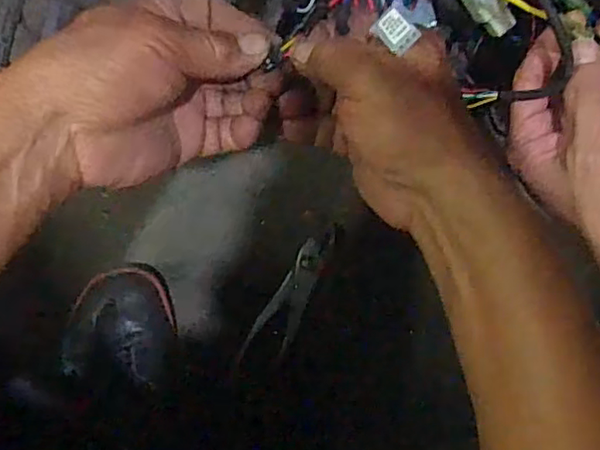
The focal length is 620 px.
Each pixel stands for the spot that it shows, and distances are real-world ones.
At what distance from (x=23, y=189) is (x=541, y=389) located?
0.736ft

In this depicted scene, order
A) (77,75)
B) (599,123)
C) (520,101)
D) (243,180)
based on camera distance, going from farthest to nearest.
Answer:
1. (243,180)
2. (520,101)
3. (599,123)
4. (77,75)

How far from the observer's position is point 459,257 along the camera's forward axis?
10.44 inches

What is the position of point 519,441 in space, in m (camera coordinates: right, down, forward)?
(0.089, 0.087, 0.242)

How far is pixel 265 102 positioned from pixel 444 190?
0.103 meters

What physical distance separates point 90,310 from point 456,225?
0.415 m

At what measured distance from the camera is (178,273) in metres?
0.609

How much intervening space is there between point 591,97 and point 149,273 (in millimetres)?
418

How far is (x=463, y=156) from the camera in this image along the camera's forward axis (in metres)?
0.260

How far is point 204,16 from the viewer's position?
1.031ft

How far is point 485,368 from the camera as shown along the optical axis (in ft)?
0.842

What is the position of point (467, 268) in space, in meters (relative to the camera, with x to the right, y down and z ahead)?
(0.072, 0.019, 0.263)

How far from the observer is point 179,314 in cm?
60.5

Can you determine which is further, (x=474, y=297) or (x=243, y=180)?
(x=243, y=180)

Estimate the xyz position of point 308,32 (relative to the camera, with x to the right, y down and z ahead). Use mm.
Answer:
(4, -97, 313)

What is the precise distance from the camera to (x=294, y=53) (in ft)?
1.018

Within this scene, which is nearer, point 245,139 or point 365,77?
point 365,77

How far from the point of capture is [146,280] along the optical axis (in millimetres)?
574

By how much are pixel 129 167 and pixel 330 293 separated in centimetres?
34.5

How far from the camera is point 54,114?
262 millimetres

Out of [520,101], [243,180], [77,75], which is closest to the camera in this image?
[77,75]

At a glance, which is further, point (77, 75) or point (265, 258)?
point (265, 258)

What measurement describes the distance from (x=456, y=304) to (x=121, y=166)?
0.536 feet
